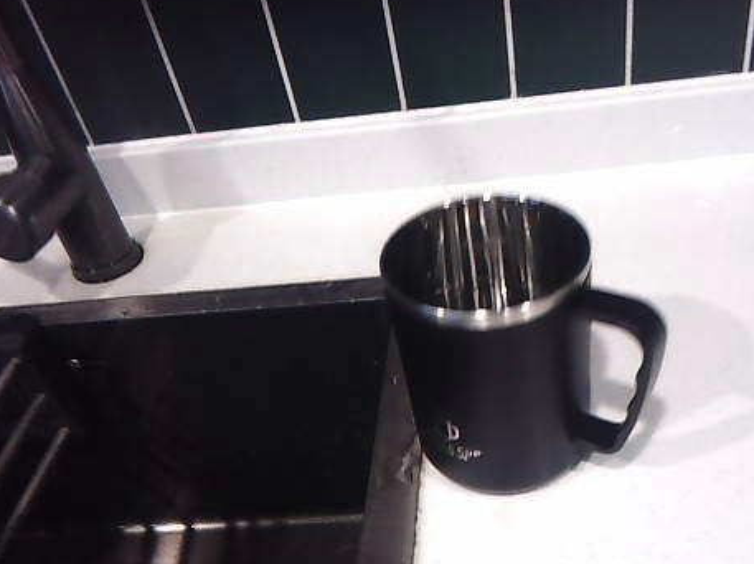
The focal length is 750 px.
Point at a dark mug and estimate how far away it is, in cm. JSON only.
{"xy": [490, 360], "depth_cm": 28.3}
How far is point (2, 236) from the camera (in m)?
0.432
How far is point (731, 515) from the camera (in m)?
0.322
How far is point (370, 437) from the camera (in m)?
0.535
